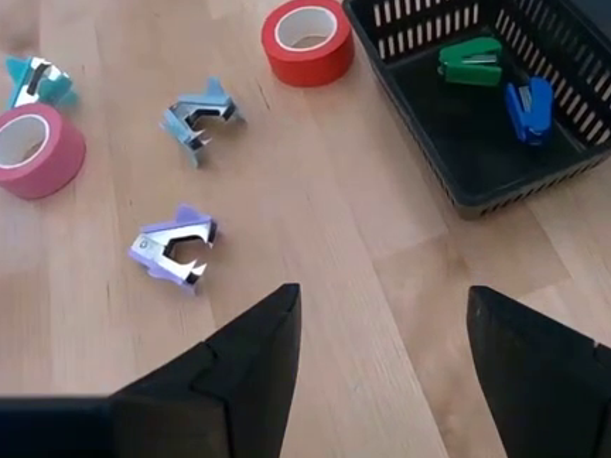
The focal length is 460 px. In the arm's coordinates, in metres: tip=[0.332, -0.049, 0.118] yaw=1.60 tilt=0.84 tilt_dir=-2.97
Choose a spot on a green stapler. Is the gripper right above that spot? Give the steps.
Green stapler: pixel (471, 61)
Spot straight below the gripper: (408, 385)
Gap right in the picture ≈ 0.052 m
Gap up in the picture ≈ 0.192 m
Picture right, in the arm's axes = (cos(yaw), sin(yaw)) = (cos(1.60), sin(1.60)) = (-0.029, 1.000)
Picture up, in the arm's axes = (-sin(yaw), cos(yaw)) = (-1.000, -0.029)
Move = gap right · picture right + gap up · picture up = 0.052 · (-0.029, 1.000) + 0.192 · (-1.000, -0.029) = (-0.194, 0.046) m
Goal = tip + move = (0.332, -0.049) + (-0.194, 0.046) = (0.138, -0.003) m
Distance to move = √((-0.194)² + 0.046²) = 0.199 m
Lined up (within 0.02 m)? 0.199 ≥ 0.02, so no
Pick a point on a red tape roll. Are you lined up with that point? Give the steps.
Red tape roll: pixel (307, 38)
Spot straight below the gripper: (408, 385)
Gap right in the picture ≈ -0.058 m
Gap up in the picture ≈ 0.238 m
Picture right, in the arm's axes = (cos(yaw), sin(yaw)) = (cos(1.60), sin(1.60)) = (-0.029, 1.000)
Picture up, in the arm's axes = (-sin(yaw), cos(yaw)) = (-1.000, -0.029)
Move = gap right · picture right + gap up · picture up = -0.058 · (-0.029, 1.000) + 0.238 · (-1.000, -0.029) = (-0.236, -0.065) m
Goal = tip + move = (0.332, -0.049) + (-0.236, -0.065) = (0.096, -0.114) m
Distance to move = √((-0.236)² + (-0.065)²) = 0.245 m
Lined up (within 0.02 m)? 0.245 ≥ 0.02, so no
